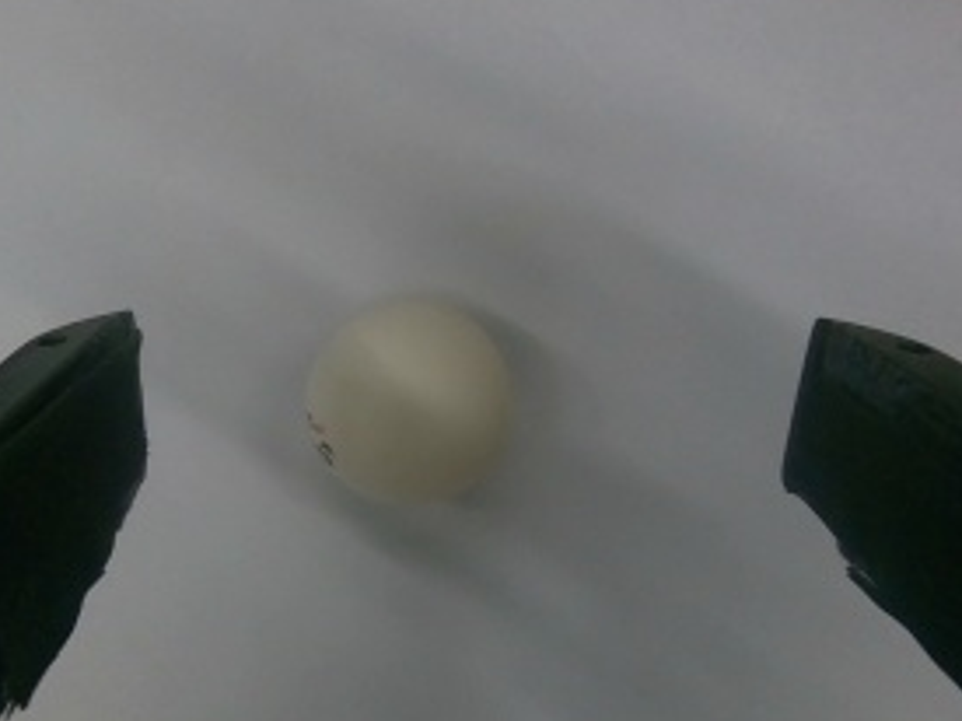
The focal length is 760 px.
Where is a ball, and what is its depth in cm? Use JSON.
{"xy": [411, 379], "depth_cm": 13.6}
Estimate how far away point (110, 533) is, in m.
0.081
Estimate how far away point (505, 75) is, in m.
0.193
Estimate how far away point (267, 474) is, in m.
0.169
